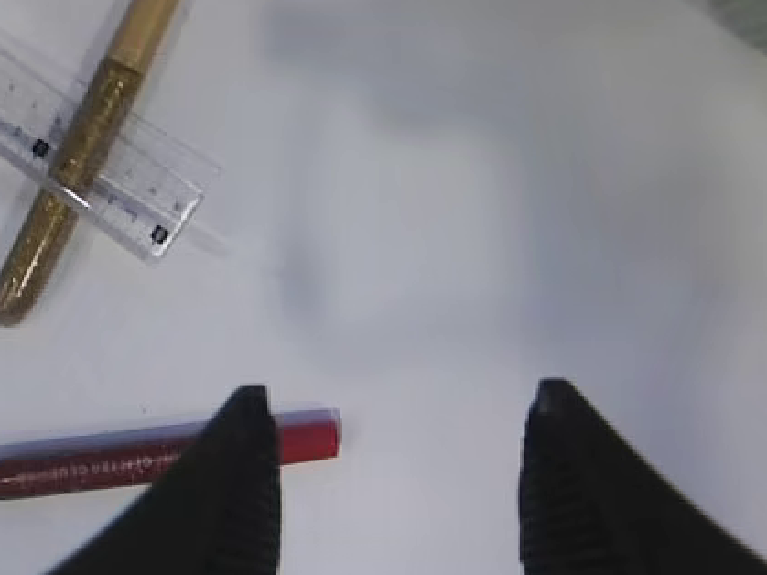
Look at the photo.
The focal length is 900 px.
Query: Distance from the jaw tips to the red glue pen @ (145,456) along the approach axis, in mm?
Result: 146
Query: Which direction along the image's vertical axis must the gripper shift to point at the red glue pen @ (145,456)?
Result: down
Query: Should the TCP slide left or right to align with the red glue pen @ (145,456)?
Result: left
